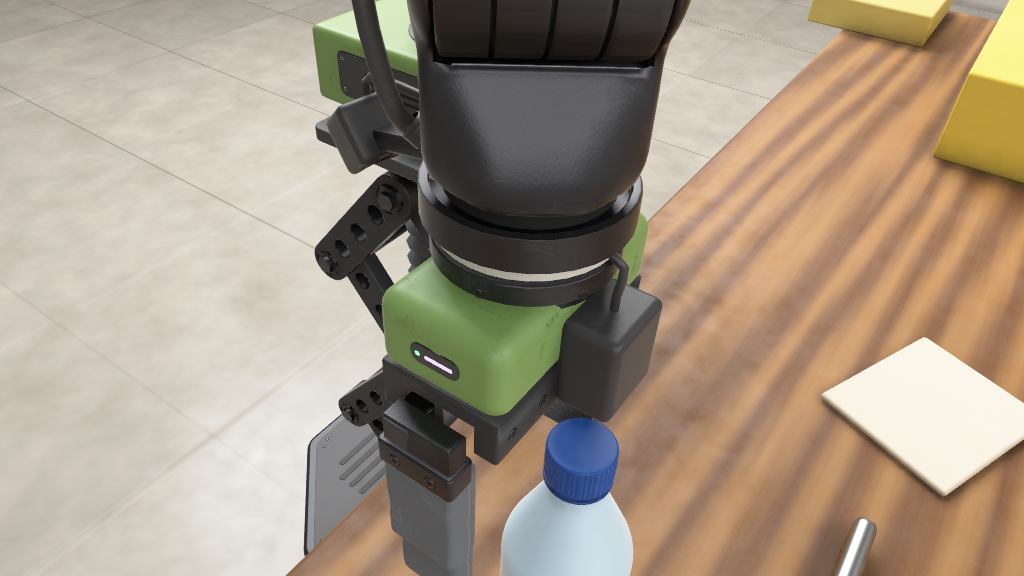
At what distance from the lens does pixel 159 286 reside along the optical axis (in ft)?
6.449

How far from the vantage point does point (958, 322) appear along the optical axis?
2.632ft

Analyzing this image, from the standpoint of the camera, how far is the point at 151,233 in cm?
214.4

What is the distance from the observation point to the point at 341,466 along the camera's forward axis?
1.251 m

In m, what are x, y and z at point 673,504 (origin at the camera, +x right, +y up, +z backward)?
(0.131, -0.176, -0.611)

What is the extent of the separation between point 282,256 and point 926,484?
1.771 meters

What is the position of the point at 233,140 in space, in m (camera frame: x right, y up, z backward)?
(-0.954, 0.505, -2.575)

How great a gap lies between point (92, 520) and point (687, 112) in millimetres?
2346

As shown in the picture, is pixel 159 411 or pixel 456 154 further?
pixel 159 411

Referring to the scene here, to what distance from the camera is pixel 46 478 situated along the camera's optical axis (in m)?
1.498

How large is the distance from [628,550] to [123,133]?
2.701 meters

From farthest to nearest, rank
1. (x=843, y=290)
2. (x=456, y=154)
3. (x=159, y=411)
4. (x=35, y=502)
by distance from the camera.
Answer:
1. (x=159, y=411)
2. (x=35, y=502)
3. (x=843, y=290)
4. (x=456, y=154)

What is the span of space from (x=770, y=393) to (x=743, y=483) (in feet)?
0.378

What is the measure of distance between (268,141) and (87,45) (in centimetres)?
121.2

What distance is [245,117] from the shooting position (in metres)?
2.708

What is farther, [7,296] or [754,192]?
[7,296]

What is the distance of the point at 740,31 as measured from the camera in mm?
3571

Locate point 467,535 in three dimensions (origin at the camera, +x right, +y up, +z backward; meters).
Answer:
(-0.016, -0.089, -0.271)

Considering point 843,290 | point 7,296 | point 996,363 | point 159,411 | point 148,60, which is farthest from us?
point 148,60

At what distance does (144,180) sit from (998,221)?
2.272 meters

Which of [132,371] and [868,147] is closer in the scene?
[868,147]

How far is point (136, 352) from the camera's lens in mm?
1777

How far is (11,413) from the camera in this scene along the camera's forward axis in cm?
162.1
